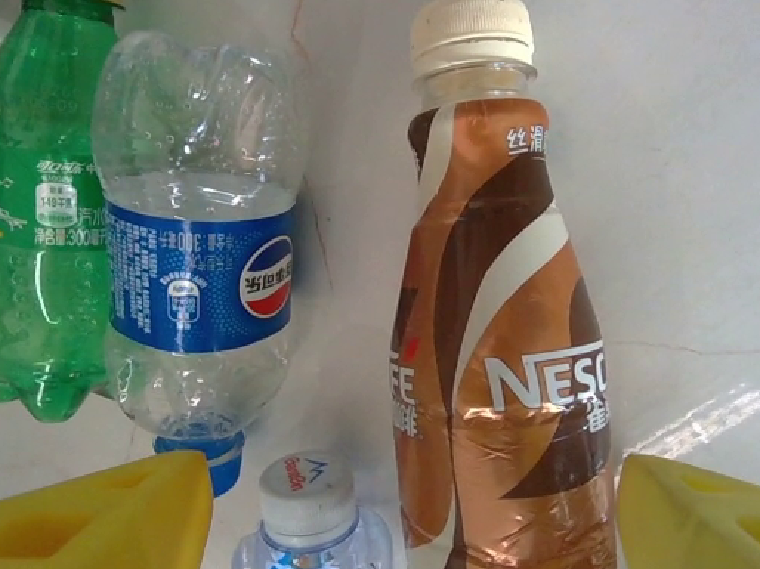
Please report the left/right offset of the brown-labelled plastic bottle at pixel (504, 365) from the gripper. 19 millimeters right
what is distance of the brown-labelled plastic bottle at pixel (504, 365) to the camera 122 millimeters
